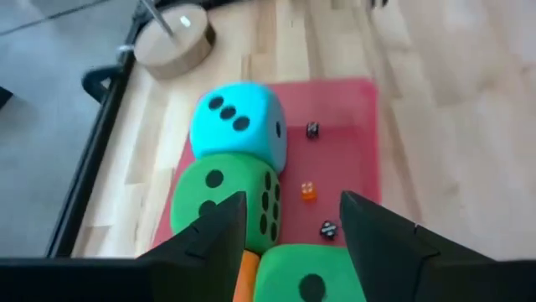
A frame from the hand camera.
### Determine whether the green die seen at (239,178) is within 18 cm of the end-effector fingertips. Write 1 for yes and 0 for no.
1

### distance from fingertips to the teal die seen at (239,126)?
roughly 5.8 in

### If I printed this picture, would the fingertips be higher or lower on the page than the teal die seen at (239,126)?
lower

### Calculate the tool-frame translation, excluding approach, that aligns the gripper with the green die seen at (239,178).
left 1.4 in and down 1.5 in

